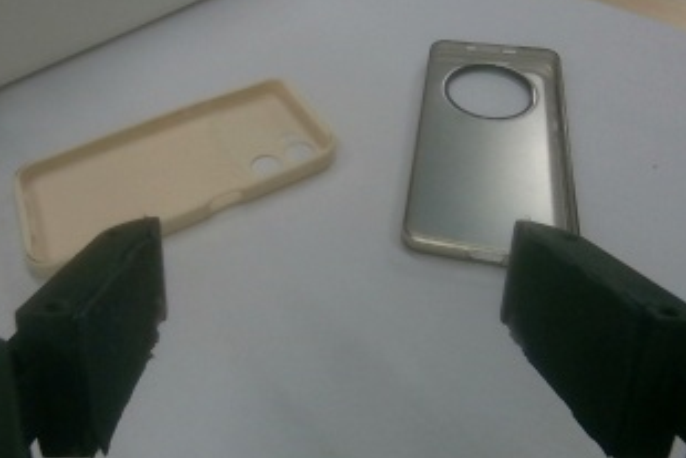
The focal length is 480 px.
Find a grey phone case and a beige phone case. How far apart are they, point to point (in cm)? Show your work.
Grey phone case: pixel (490, 147), depth ≈ 25.9 cm
Beige phone case: pixel (171, 164), depth ≈ 26.8 cm
Offset across the image ≈ 17.4 cm
Depth offset = 26.8 − 25.9 = 0.9 cm
Total distance = √(offset across the image² + depth offset²) = √(17.4² + 0.9²) = 17.4 cm
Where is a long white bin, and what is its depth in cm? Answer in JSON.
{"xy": [65, 3], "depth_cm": 31.6}
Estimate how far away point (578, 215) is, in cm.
22.6
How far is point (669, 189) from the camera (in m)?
0.230
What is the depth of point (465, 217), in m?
0.231
